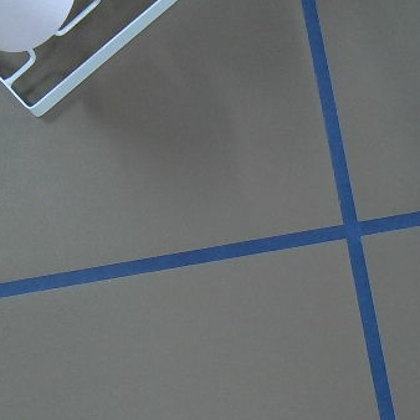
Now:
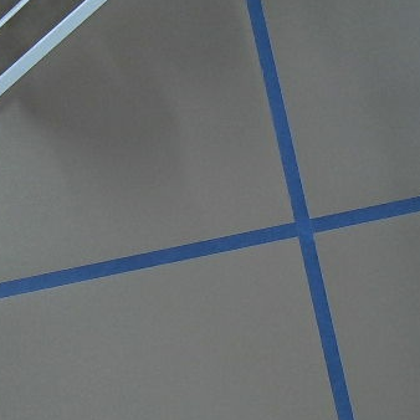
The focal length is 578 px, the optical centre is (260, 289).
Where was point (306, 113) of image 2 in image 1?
[357, 120]
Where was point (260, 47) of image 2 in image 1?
[315, 55]
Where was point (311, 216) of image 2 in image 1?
[359, 219]
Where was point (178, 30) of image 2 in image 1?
[236, 37]
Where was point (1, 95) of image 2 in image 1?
[67, 94]
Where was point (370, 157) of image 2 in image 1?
[419, 163]
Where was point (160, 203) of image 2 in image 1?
[214, 202]
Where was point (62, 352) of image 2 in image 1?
[116, 341]
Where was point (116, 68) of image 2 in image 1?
[176, 72]
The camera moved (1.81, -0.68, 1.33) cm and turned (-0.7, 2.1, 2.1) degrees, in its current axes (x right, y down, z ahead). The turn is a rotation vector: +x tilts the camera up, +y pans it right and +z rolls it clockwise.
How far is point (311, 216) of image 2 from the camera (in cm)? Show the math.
Same point in image 1: (359, 219)
Lens distortion: small
Without the rotation = (359, 219) rotated by (0.7, -2.1, -2.1) degrees = (335, 209)
Shift in x = 335 - 311 = 24 px
Pixels from centre = 335 - 260 = 75 px
Depth = (focal length * move right - pixels from centre * move ahead) / shift = (578 * 1.81 - 75 * 1.33) / 24 = (1046.18 - 99.75) / 24 = 946.43 / 24 = 39.4 cm
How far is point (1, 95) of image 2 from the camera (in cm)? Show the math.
Same point in image 1: (67, 94)
Lens distortion: small
Without the rotation = (67, 94) rotated by (0.7, -2.1, -2.1) degrees = (35, 91)
Shift in x = 35 - 1 = 34 px
Pixels from centre = 35 - 260 = -225 px
Depth = (focal length * move right - pixels from centre * move ahead) / shift = (578 * 1.81 - (-225) * 1.33) / 34 = (1046.18 - (-299.25)) / 34 = 1345.43 / 34 = 39.6 cm
